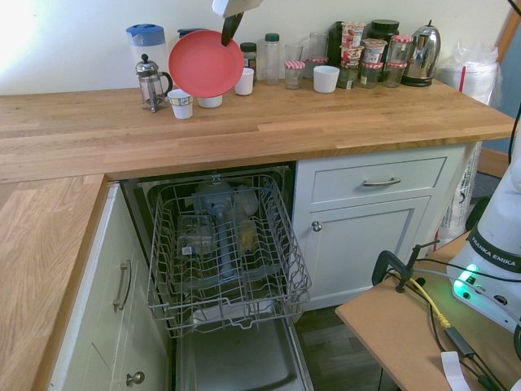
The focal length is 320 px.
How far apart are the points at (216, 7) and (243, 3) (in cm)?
8.8
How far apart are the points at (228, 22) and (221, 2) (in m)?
0.104
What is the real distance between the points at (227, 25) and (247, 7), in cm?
6.5
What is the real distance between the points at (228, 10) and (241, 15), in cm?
10.3
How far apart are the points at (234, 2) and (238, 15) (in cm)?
7.9
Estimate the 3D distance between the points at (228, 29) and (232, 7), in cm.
9.3
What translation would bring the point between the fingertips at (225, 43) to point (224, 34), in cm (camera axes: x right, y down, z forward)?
0.1, -1.1, -2.6
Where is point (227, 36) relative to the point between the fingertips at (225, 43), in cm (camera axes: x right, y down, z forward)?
1.0, -0.6, -2.8
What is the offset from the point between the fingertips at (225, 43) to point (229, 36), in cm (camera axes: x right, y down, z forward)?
1.6, -0.6, -2.9
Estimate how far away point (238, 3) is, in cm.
75.5
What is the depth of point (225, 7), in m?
0.717
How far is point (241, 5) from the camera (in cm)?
77.0
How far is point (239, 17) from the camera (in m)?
0.822
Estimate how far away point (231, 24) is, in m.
0.815
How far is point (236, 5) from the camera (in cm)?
74.9
